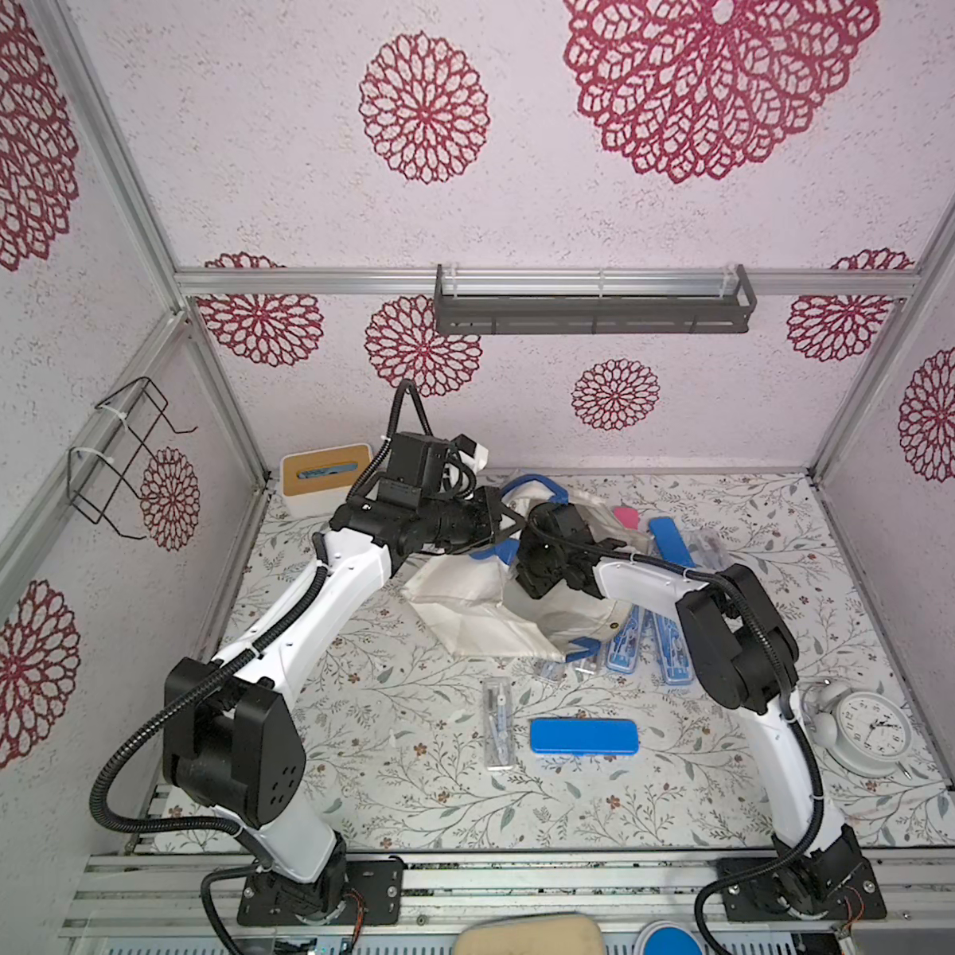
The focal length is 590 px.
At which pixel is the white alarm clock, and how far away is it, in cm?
(876, 742), 84.3 cm
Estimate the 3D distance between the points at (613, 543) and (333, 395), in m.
0.648
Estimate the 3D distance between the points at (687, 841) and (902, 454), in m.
0.746
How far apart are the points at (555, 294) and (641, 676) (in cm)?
62.6
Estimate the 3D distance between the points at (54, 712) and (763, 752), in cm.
84.2
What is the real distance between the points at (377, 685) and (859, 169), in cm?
104.6
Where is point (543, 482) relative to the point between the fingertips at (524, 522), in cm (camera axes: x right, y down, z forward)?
2.9, -5.8, 4.9
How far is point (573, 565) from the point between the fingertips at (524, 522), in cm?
9.2
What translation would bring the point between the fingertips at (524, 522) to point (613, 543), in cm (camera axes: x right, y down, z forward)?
12.4, 3.0, 0.2
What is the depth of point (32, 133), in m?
0.689
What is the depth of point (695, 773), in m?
0.860
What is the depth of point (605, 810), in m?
0.825
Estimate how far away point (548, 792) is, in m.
0.839
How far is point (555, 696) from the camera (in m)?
0.933
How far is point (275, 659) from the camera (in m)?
0.469
